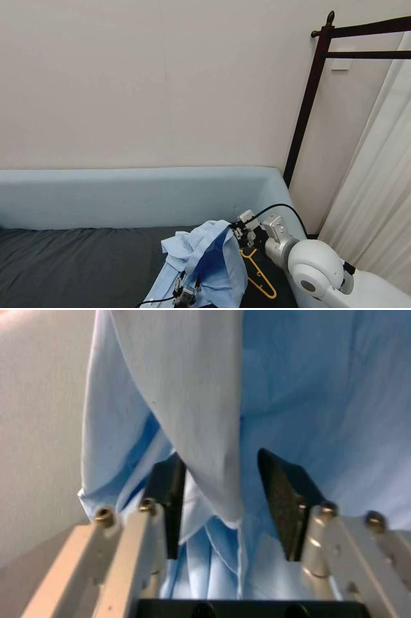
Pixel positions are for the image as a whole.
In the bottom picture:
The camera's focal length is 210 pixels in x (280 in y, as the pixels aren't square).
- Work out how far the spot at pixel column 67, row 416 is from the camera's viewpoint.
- around 46.2 cm
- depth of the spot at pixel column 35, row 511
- around 48.2 cm
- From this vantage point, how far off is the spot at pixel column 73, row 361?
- around 44.6 cm
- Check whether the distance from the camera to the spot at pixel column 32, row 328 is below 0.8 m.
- yes
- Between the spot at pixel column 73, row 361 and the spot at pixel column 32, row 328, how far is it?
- around 8.2 cm
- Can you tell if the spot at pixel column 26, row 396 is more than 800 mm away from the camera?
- no
